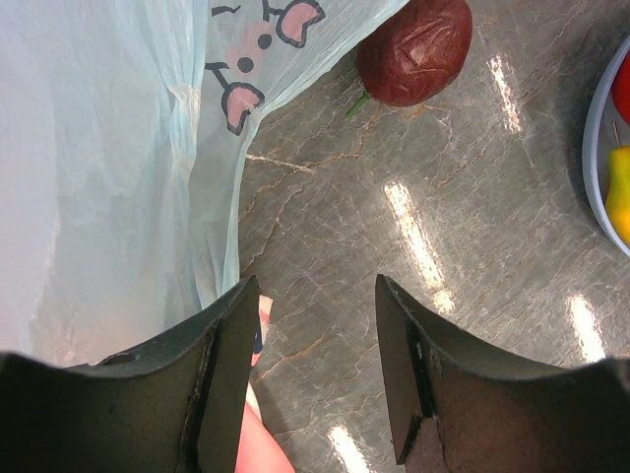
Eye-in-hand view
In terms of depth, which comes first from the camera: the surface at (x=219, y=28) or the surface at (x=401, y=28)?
The surface at (x=219, y=28) is in front.

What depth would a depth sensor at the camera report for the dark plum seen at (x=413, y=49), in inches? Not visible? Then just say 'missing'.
Maybe 7.6 in.

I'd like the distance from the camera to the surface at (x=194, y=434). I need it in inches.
Roughly 2.9 in.

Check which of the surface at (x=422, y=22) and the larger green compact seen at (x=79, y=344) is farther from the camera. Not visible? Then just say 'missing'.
missing

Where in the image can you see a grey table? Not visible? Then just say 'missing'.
(x=443, y=246)

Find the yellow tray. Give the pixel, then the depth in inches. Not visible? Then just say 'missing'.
missing

